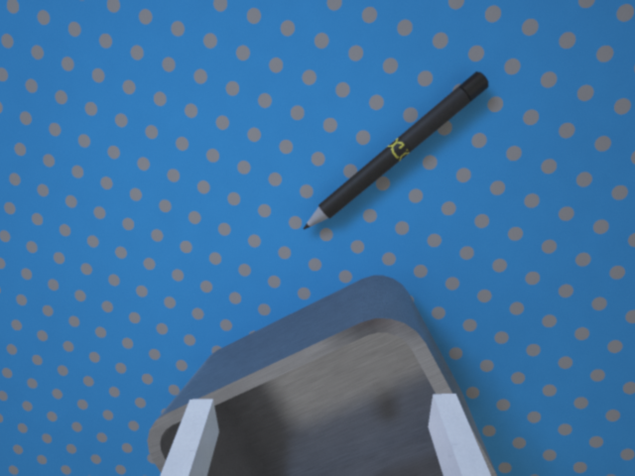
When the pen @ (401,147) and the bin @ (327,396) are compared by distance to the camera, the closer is the pen.
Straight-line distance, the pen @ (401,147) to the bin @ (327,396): 17 centimeters.
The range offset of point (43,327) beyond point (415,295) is 4 centimeters.
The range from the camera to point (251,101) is 22 centimeters.
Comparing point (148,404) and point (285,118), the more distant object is point (148,404).
